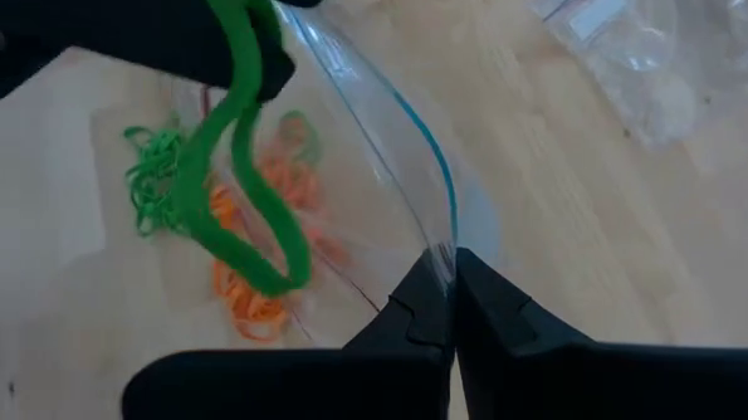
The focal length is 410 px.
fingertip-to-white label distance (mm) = 340
